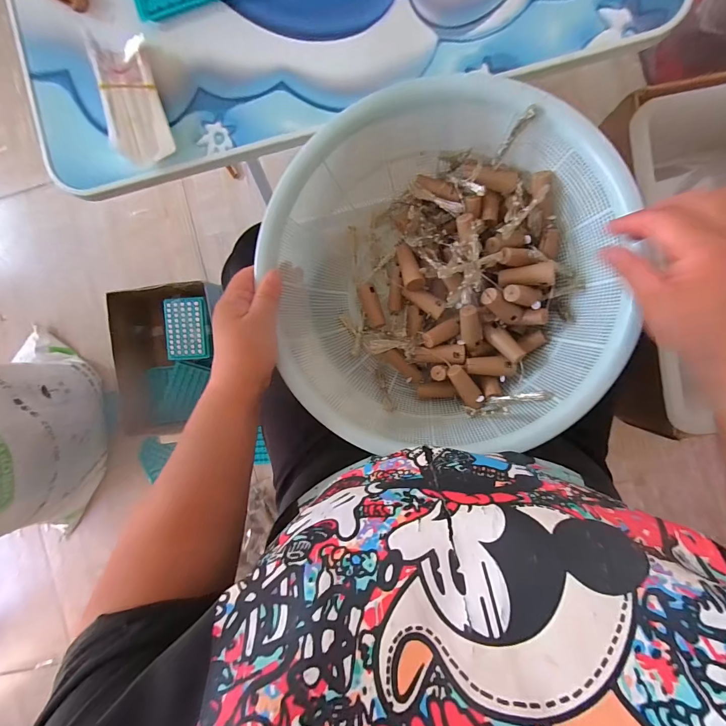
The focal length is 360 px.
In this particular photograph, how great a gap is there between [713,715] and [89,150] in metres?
0.568

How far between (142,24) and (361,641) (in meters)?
0.511

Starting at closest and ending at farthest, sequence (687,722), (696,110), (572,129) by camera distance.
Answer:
(687,722) → (572,129) → (696,110)

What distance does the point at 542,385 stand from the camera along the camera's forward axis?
0.359 meters

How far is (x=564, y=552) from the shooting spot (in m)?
0.180

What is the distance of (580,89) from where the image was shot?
797 mm

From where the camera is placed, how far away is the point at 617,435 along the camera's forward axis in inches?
31.30

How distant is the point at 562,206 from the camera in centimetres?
35.4

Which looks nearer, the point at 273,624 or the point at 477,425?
the point at 273,624

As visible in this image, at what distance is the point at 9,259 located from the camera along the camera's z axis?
99.0 cm

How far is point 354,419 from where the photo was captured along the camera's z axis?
1.161 ft

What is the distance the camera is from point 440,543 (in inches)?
7.62

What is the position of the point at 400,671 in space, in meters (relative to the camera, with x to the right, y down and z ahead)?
(0.016, 0.134, 0.158)

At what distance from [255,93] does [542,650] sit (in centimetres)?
45.2

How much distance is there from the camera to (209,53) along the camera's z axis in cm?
33.8

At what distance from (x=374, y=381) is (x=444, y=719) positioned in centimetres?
29.6

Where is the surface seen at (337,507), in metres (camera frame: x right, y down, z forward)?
(-0.016, 0.090, 0.226)

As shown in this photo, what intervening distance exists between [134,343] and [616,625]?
91.9 cm

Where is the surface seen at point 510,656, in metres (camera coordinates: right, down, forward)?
(0.065, 0.129, 0.160)

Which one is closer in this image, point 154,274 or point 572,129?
point 572,129

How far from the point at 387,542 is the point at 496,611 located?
0.193 feet

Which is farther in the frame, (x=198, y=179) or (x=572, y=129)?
(x=198, y=179)

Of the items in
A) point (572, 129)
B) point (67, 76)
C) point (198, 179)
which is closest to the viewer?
point (572, 129)
